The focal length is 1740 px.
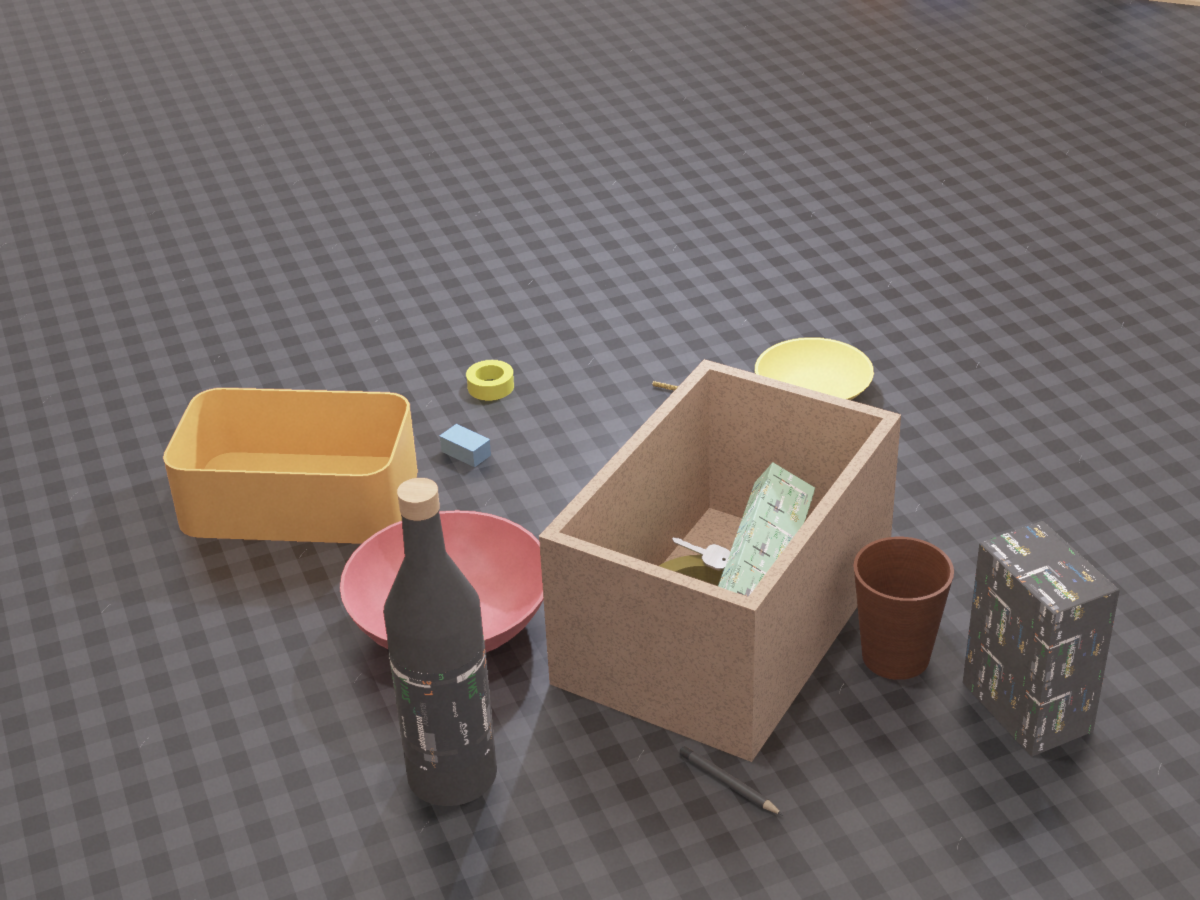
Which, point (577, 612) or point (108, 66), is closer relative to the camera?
point (577, 612)

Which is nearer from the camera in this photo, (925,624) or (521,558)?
(925,624)

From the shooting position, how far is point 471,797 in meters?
1.443

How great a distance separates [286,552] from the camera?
1.717 m

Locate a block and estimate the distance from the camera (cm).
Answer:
(465, 445), 181.5 cm

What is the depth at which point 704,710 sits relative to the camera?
1465mm

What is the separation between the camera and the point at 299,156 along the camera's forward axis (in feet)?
7.920

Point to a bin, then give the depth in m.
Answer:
(290, 446), 1.838 m

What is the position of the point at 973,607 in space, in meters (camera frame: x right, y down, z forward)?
(0.317, 0.134, 1.481)

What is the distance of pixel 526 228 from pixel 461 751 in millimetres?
973

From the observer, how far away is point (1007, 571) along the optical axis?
1.414 m

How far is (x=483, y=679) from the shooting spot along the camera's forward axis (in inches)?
54.84

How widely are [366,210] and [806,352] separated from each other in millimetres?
666

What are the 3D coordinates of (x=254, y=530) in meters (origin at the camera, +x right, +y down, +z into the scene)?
(-0.342, 0.080, 1.728)

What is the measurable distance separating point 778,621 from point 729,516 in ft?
1.030

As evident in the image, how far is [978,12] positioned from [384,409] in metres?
1.400

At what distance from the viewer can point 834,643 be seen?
1.584 metres

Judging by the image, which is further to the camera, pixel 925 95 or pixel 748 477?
pixel 925 95

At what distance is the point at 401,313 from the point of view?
2071mm
